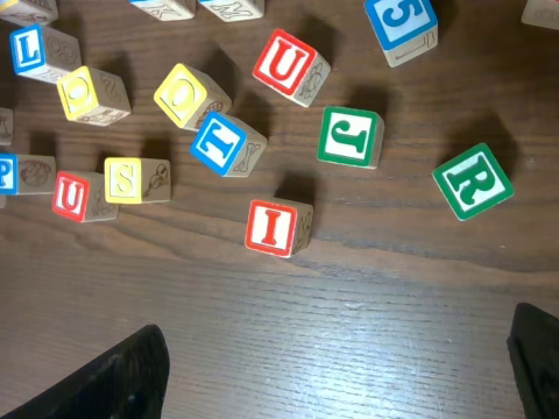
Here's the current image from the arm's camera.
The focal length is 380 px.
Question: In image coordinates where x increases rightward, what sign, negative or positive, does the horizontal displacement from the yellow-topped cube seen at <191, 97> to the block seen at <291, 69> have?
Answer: positive

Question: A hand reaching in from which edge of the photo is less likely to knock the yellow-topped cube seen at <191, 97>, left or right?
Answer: right

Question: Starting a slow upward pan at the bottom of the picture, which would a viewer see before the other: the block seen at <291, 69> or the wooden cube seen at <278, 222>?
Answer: the wooden cube

